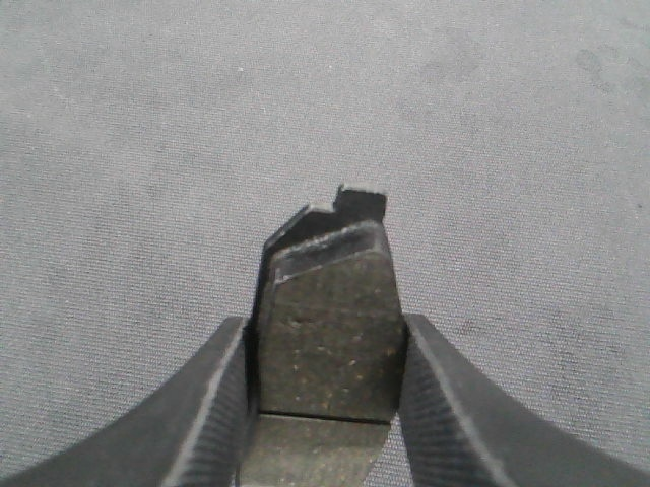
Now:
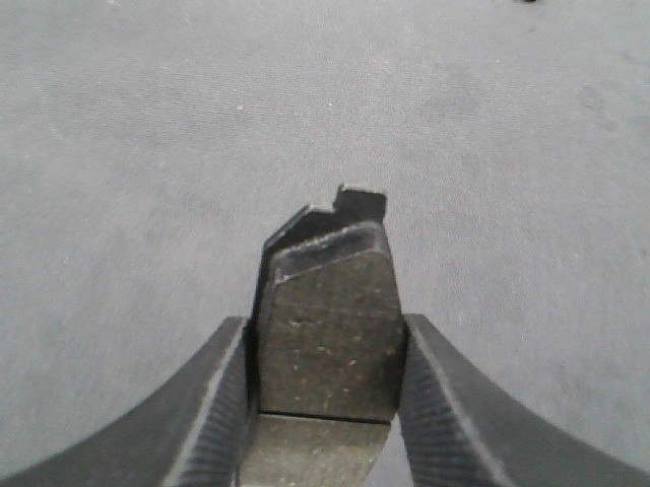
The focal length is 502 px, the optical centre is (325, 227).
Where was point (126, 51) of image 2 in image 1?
[128, 15]
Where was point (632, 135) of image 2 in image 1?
[628, 95]
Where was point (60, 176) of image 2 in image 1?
[63, 133]
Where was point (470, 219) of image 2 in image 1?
[468, 175]
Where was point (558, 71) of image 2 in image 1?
[555, 35]
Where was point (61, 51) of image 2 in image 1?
[64, 16]
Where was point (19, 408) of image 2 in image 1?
[22, 353]
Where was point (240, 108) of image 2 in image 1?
[240, 69]
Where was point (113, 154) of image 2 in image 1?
[115, 113]
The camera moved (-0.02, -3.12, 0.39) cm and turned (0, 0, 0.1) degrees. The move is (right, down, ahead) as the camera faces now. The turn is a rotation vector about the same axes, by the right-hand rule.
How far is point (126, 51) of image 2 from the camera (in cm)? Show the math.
Same point in image 1: (128, 15)
Lens distortion: small
With the camera's turn undone = (128, 15) rotated by (0, 0, -0.1) degrees = (128, 15)
Parallax in y = 15 − 51 = -36 px
Pixels from centre = 15 − 227 = -212 px
Depth = (focal length × move down − pixels from centre × move ahead) / parallax = (502 × (-3.12) − (-212) × 0.39) / (-36) = (-1566.24 − (-82.68)) / (-36) = -1483.56 / (-36) = 41.2 cm
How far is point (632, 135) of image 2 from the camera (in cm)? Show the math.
Same point in image 1: (628, 95)
Lens distortion: small
With the camera's turn undone = (628, 95) rotated by (0, 0, -0.1) degrees = (628, 94)
Parallax in y = 94 − 135 = -41 px
Pixels from centre = 94 − 227 = -133 px
Depth = (focal length × move down − pixels from centre × move ahead) / parallax = (502 × (-3.12) − (-133) × 0.39) / (-41) = (-1566.24 − (-51.87)) / (-41) = -1514.37 / (-41) = 36.9 cm
